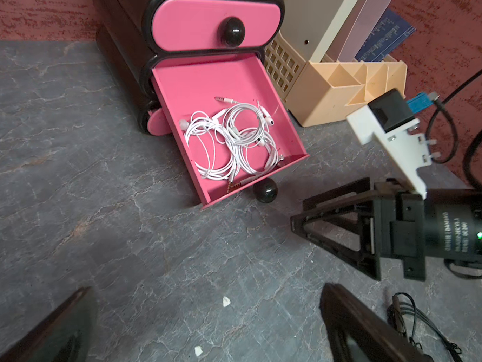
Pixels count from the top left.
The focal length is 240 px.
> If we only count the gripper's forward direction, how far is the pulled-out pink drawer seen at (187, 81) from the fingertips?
26.2 centimeters
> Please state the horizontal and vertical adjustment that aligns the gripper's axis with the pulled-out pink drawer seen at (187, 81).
Left: 2.9 centimeters, up: 3.6 centimeters
